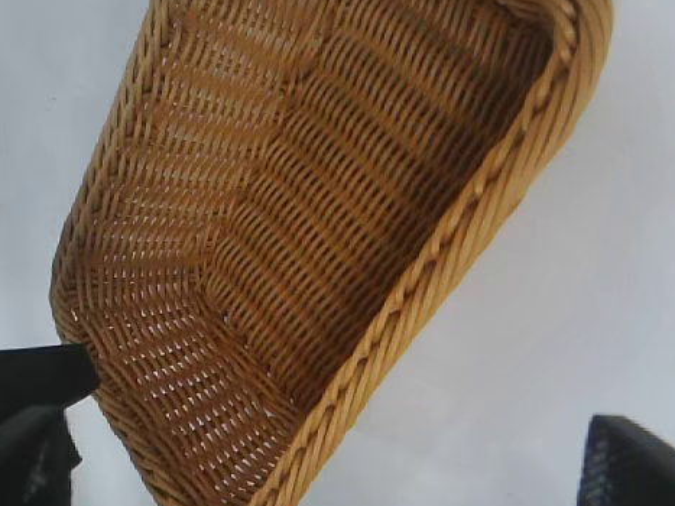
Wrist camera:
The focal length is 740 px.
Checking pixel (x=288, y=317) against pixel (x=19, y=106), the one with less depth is pixel (x=288, y=317).
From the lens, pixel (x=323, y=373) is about 14in away.
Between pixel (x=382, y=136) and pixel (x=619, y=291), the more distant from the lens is pixel (x=382, y=136).
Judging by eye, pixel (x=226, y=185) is 15in from the camera.
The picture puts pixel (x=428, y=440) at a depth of 13in.
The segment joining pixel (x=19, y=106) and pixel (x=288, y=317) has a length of 12in.
